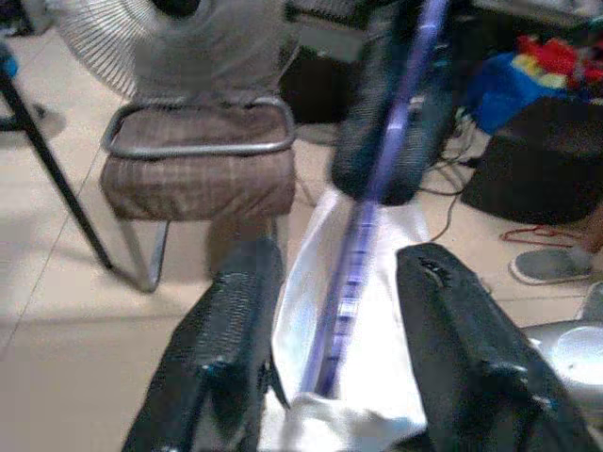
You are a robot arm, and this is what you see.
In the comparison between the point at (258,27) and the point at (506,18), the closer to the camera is the point at (506,18).
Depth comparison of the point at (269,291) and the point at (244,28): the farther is the point at (244,28).
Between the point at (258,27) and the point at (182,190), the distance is 0.375 meters.
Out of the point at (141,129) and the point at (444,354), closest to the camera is the point at (444,354).
